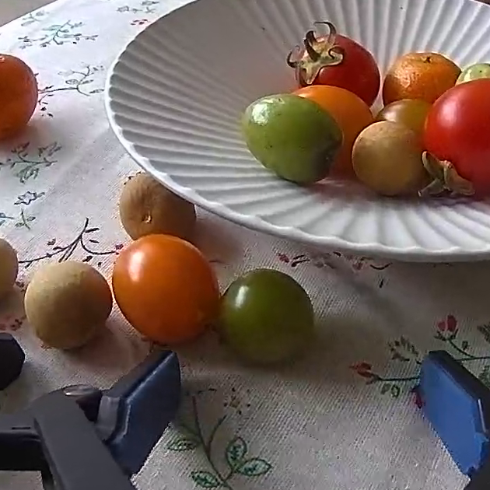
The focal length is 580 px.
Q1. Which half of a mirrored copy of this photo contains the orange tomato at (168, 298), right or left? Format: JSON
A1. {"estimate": "right"}

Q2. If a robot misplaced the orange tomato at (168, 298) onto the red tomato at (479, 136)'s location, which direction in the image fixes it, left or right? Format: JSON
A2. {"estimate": "left"}

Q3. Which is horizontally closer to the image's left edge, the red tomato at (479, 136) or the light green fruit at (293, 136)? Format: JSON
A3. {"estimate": "the light green fruit"}

